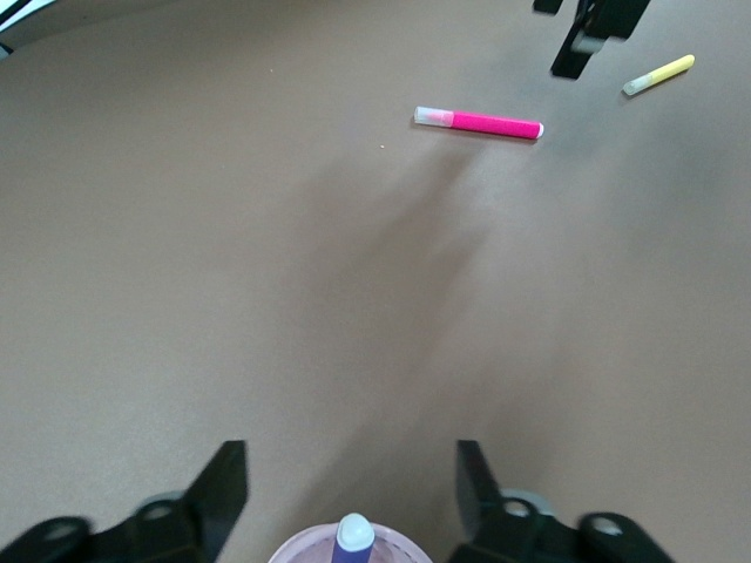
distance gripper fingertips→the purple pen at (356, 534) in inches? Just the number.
1.8
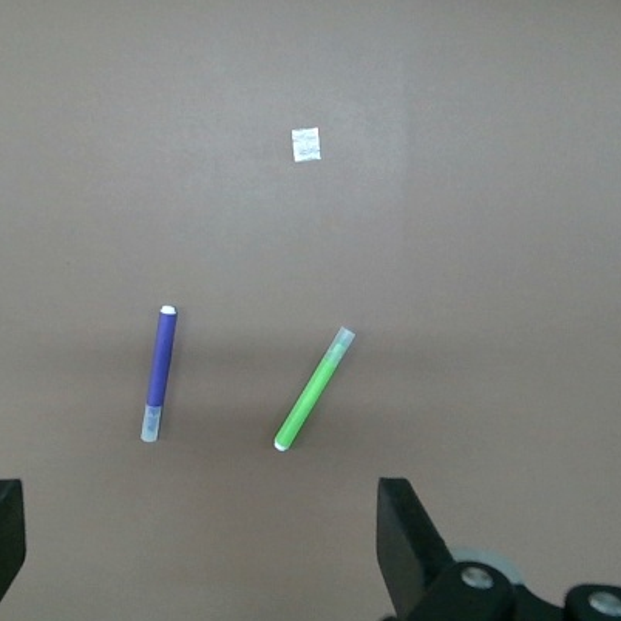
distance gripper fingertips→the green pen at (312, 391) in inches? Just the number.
16.0
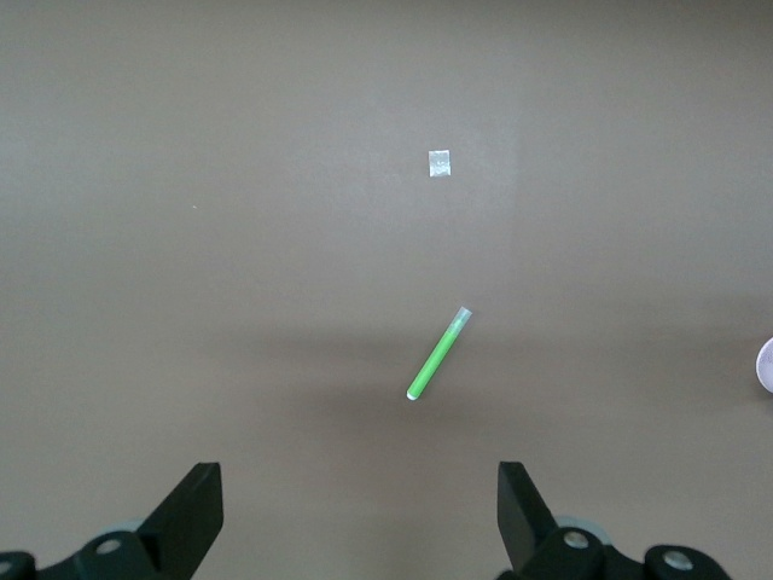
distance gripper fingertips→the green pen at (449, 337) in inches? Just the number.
16.2
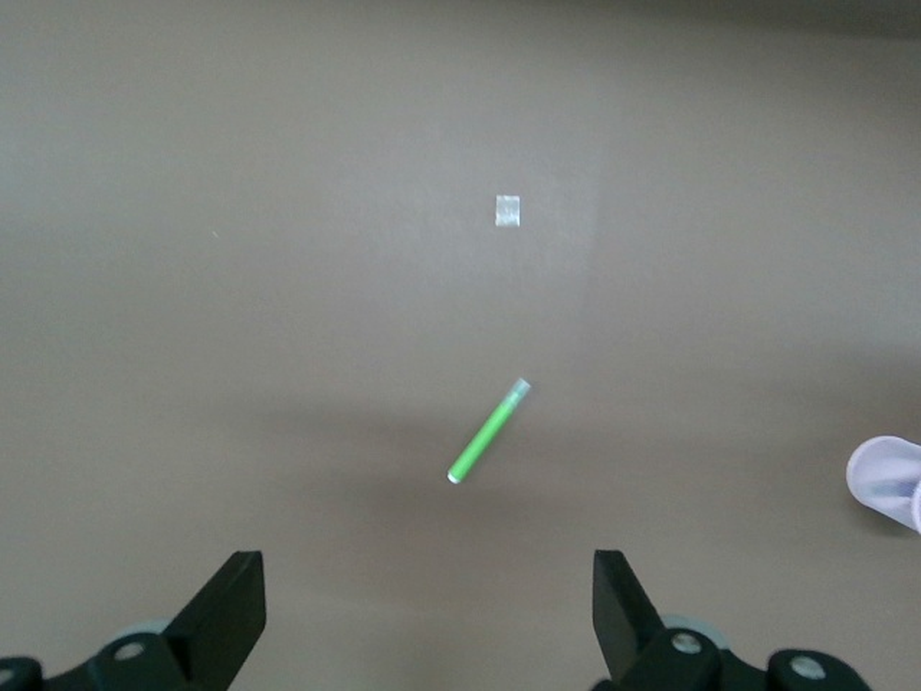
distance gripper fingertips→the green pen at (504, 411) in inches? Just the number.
16.6
